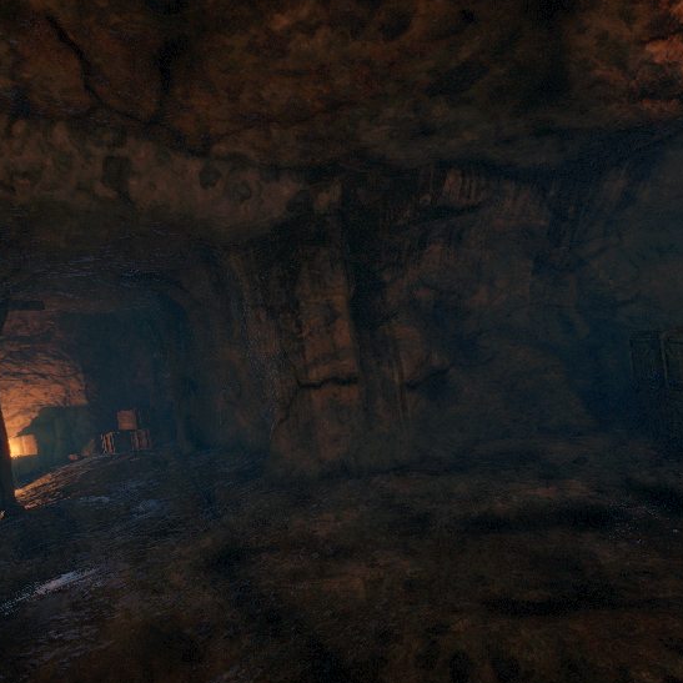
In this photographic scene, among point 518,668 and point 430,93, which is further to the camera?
point 430,93

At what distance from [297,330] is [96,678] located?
5.02 m

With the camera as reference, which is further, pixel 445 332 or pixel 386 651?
pixel 445 332

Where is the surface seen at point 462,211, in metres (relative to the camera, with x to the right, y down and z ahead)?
(2.33, -2.48, 7.75)

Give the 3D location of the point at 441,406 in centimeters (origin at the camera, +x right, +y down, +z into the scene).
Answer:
(216, 141, 852)

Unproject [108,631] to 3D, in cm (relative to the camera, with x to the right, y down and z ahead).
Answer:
(-193, 240, 324)

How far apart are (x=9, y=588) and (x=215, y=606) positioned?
2.85 meters

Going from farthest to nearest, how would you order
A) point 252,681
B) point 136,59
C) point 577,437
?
point 577,437, point 136,59, point 252,681

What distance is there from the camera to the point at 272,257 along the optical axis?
7.36m

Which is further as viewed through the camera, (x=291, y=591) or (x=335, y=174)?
(x=335, y=174)

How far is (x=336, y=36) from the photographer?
4098 millimetres

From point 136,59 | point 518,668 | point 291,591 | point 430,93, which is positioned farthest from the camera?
point 430,93

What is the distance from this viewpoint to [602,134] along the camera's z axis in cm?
658

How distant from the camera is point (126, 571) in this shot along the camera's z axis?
167 inches

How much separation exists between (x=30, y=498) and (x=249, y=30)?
968cm

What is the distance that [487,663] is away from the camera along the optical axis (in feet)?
7.69

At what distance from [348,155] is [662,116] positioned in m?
4.17

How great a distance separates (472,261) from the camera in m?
9.02

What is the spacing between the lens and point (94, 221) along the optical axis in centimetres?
592

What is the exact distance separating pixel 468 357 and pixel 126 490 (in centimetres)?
777

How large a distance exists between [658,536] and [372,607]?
2.78 m

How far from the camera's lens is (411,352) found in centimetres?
785

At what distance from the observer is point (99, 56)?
4001 millimetres
